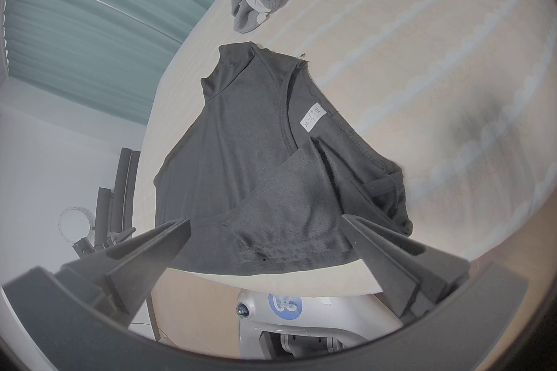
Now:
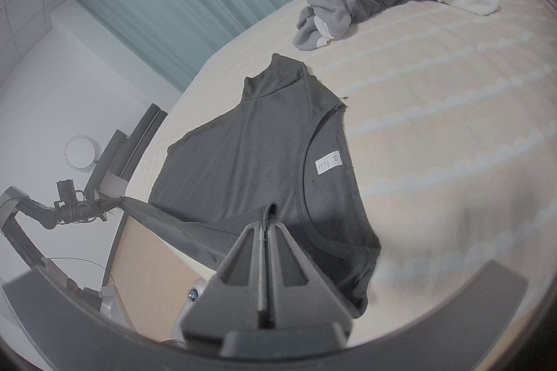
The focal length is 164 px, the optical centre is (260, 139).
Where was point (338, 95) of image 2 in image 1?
[296, 55]
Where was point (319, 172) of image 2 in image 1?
[308, 130]
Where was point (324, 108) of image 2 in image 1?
[288, 72]
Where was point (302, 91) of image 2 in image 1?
[260, 66]
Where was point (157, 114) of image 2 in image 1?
[131, 156]
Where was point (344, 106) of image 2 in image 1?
[305, 62]
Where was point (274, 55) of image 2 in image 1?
[221, 48]
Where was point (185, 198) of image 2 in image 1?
[190, 219]
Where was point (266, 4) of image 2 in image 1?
[196, 9]
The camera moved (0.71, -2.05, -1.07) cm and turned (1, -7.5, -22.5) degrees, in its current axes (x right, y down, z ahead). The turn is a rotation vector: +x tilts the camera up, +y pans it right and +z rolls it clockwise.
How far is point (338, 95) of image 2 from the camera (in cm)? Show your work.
In image 1: (296, 55)
Lens distortion: too large to triangulate
Depth ≈ 23.1 cm
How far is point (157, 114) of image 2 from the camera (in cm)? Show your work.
In image 1: (131, 156)
Lens distortion: too large to triangulate
Depth ≈ 224.5 cm
